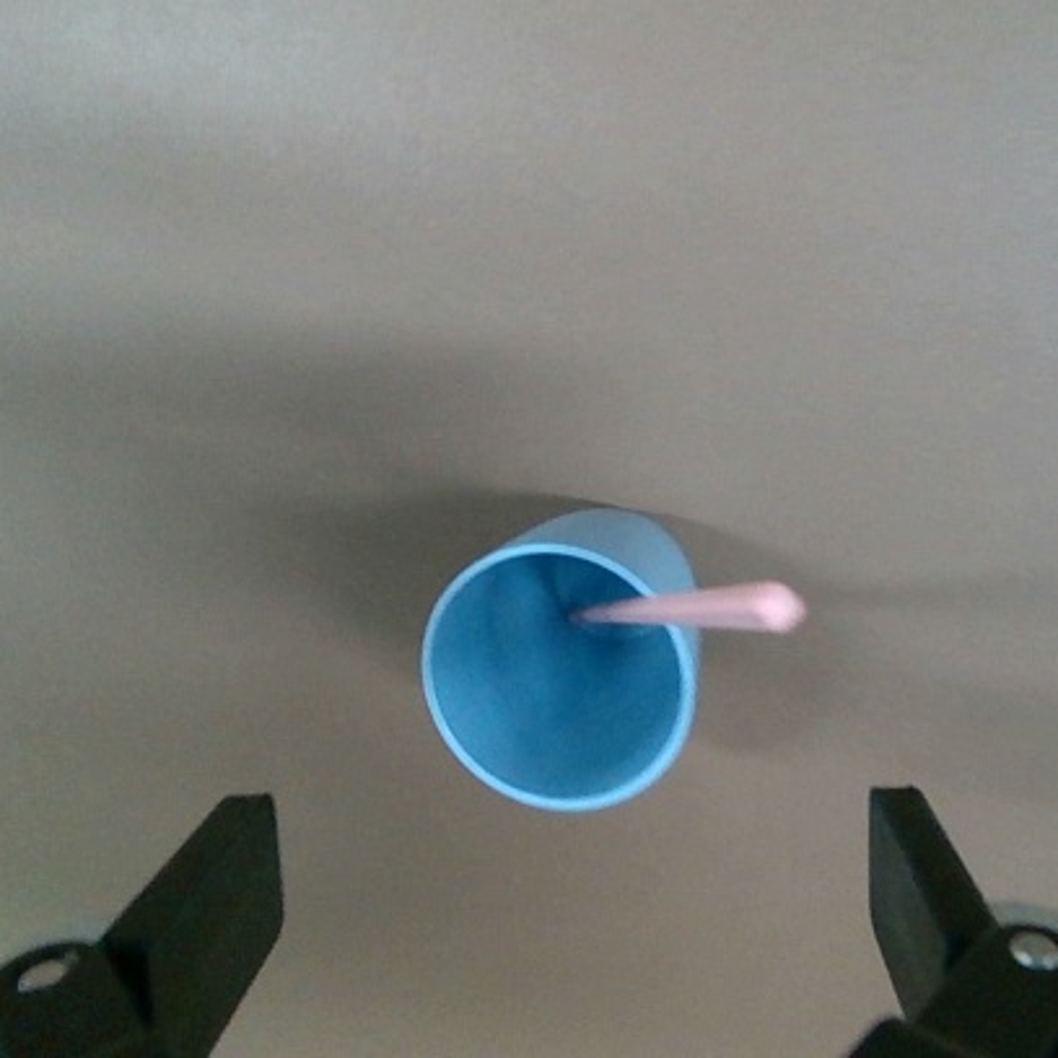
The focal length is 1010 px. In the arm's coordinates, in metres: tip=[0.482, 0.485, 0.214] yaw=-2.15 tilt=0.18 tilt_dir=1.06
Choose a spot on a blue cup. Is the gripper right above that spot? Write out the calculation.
Blue cup: at (556, 683)
Where the gripper would land: (683, 593)
Gap right in the picture: about -0.052 m
Gap up in the picture: about -0.050 m
Picture right, in the arm's axes = (cos(yaw), sin(yaw)) = (cos(-2.15), sin(-2.15)) = (-0.547, -0.837)
Picture up, in the arm's axes = (-sin(yaw), cos(yaw)) = (0.837, -0.547)
Move = gap right * picture right + gap up * picture up = -0.052 * (-0.547, -0.837) + (-0.050) * (0.837, -0.547) = (-0.013, 0.071) m
Goal = tip + move = (0.482, 0.485) + (-0.013, 0.071) = (0.469, 0.556) m
Length of the move = sqrt((-0.013)^2 + 0.071^2) = 0.072 m
Lined up (within 0.02 m)? 0.072 >= 0.02, so no
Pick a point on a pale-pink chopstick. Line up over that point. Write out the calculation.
Pale-pink chopstick: at (696, 610)
Where the gripper would land: (683, 593)
Gap right in the picture: about 0.004 m
Gap up in the picture: about -0.004 m
Picture right, in the arm's axes = (cos(yaw), sin(yaw)) = (cos(-2.15), sin(-2.15)) = (-0.547, -0.837)
Picture up, in the arm's axes = (-sin(yaw), cos(yaw)) = (0.837, -0.547)
Move = gap right * picture right + gap up * picture up = 0.004 * (-0.547, -0.837) + (-0.004) * (0.837, -0.547) = (-0.006, -0.001) m
Goal = tip + move = (0.482, 0.485) + (-0.006, -0.001) = (0.476, 0.484) m
Length of the move = sqrt((-0.006)^2 + (-0.001)^2) = 0.006 m
Lined up already (within 0.02 m)? 0.006 < 0.02, so yes
